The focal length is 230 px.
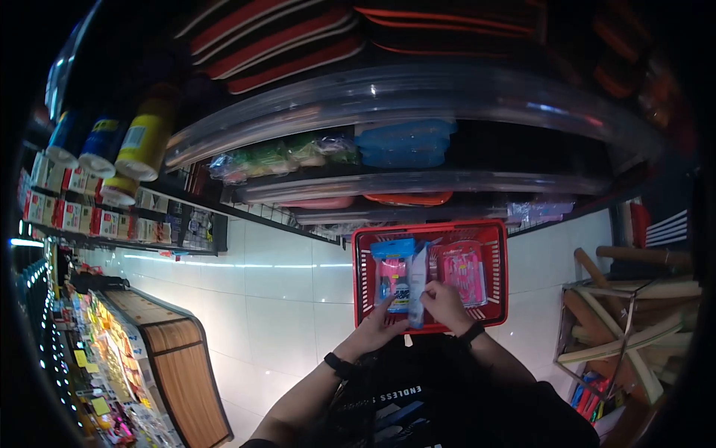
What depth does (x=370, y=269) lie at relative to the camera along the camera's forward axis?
0.758 metres

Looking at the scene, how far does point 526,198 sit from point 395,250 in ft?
1.514

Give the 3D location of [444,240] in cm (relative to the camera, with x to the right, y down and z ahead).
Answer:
(33.4, 4.6, 85.9)

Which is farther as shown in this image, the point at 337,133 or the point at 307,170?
the point at 307,170

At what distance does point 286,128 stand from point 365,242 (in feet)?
1.896

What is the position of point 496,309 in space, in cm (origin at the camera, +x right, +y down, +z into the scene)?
(42.5, 25.3, 59.0)

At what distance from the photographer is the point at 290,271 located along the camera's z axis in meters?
1.464

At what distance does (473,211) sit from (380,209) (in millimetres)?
343

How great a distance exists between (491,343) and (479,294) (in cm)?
31.6

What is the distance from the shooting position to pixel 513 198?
544mm

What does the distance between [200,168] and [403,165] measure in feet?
1.439

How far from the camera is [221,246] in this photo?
1.561 metres

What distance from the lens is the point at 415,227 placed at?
2.179 ft

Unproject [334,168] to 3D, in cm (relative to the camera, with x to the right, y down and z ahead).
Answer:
(-4.6, -10.9, 40.3)

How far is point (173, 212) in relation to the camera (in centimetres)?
110.3

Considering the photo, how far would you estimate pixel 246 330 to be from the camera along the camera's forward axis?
1492 mm

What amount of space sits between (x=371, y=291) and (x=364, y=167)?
492mm

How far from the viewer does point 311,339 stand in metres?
1.375

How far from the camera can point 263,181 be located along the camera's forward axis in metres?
0.466
